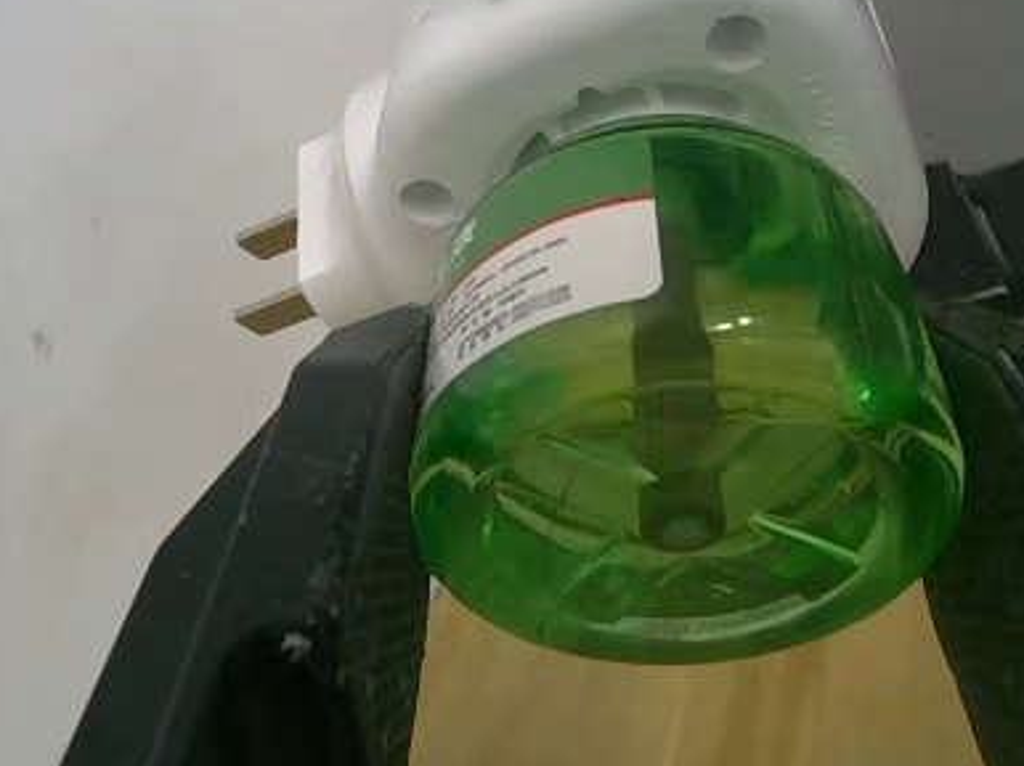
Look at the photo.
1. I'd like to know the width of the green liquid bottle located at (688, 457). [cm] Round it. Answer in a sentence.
Width-wise, the green liquid bottle located at (688, 457) comes in at 4 centimetres.
